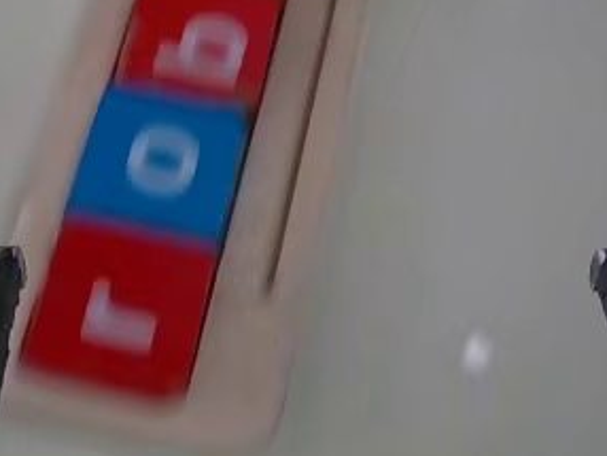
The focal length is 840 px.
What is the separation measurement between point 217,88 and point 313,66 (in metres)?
0.025

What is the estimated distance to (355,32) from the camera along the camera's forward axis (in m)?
0.195

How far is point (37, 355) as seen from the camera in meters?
0.151

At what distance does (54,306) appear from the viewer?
15.5cm

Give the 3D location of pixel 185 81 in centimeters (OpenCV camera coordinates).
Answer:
(-2.5, -3.1, 17.6)

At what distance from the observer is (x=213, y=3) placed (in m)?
0.185

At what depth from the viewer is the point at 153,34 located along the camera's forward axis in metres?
0.179

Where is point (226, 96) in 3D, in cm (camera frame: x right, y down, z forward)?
(-1.7, -2.8, 17.7)

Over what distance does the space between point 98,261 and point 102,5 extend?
0.215 ft

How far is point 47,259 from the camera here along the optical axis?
160 mm

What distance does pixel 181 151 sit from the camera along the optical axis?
171mm

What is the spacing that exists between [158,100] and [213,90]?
1.2cm

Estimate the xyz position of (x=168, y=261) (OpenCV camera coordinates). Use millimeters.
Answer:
(-26, 7, 161)

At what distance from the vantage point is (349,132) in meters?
0.186

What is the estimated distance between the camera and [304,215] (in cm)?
17.5

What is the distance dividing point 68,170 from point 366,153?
0.064 meters

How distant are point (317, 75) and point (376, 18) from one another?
2.3 cm

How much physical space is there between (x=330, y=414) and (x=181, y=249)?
0.140 feet
